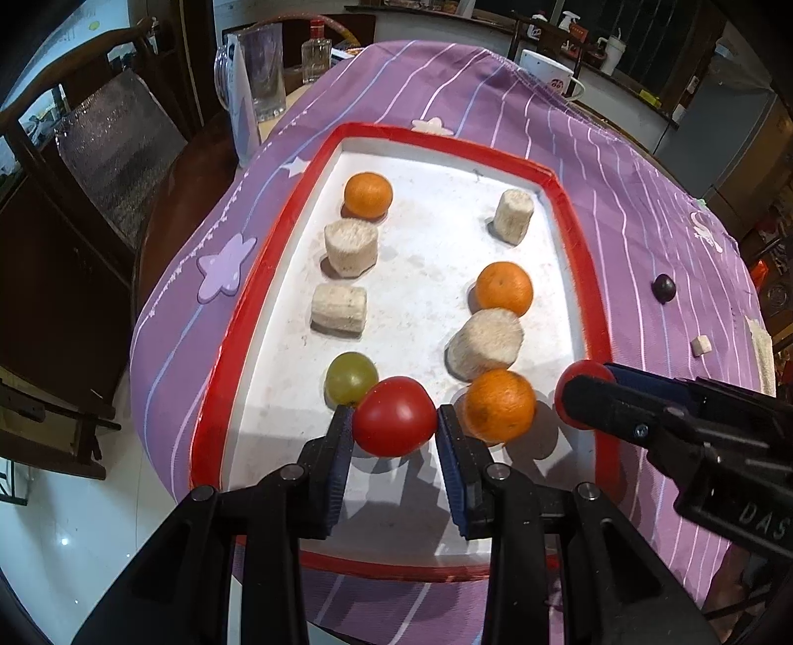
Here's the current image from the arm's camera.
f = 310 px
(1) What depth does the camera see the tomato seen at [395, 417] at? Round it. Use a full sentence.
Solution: The estimated depth of the tomato seen at [395, 417] from the camera is 11 cm.
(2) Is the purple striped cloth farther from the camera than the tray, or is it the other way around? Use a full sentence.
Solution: Of the two, the purple striped cloth and the tray, the farther is the purple striped cloth.
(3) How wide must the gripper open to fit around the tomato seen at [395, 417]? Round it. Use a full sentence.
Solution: The true width of the tomato seen at [395, 417] is 3 cm.
